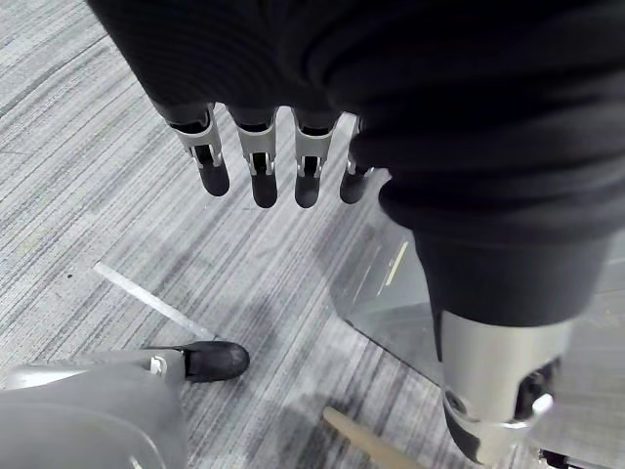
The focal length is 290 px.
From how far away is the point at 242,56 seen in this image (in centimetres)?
6.1

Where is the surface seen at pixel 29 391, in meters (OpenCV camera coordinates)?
(-0.170, 0.087, 0.171)

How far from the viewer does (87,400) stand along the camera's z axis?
176 mm

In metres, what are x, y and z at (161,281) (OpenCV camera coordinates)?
(-0.285, 0.069, 0.534)

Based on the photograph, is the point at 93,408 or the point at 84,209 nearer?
the point at 93,408

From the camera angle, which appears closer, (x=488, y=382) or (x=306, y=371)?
(x=488, y=382)

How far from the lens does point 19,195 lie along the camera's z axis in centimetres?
51.6

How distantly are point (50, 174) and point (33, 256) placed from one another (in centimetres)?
15.4

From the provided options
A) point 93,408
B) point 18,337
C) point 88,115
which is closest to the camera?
point 93,408

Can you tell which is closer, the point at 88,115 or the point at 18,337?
the point at 18,337

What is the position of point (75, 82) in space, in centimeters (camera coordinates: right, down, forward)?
(-49.4, -32.6, 59.7)

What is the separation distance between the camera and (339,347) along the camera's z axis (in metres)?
0.583

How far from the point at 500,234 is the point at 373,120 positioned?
36 mm

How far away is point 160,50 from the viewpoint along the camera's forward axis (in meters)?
0.062

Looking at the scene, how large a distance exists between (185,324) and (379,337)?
0.361m

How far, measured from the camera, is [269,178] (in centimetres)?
16.8

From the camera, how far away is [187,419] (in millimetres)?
487

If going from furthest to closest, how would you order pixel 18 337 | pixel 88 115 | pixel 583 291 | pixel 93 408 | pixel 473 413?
pixel 88 115, pixel 18 337, pixel 93 408, pixel 473 413, pixel 583 291

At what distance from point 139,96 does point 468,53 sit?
2.488 feet

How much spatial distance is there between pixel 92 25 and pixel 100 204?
42.5 centimetres

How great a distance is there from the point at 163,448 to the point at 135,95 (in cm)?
68.6

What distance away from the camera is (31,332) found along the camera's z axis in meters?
0.463

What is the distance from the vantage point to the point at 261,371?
535 mm
